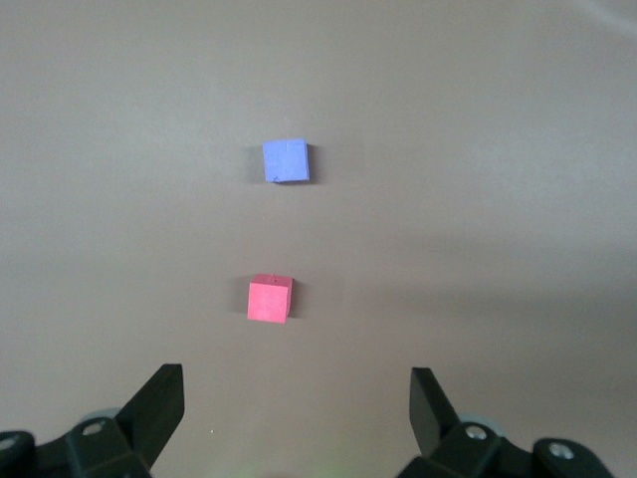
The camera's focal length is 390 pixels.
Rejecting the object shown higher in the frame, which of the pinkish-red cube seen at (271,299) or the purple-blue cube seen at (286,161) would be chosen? The pinkish-red cube
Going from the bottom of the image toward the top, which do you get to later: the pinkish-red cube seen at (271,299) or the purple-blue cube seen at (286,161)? The purple-blue cube
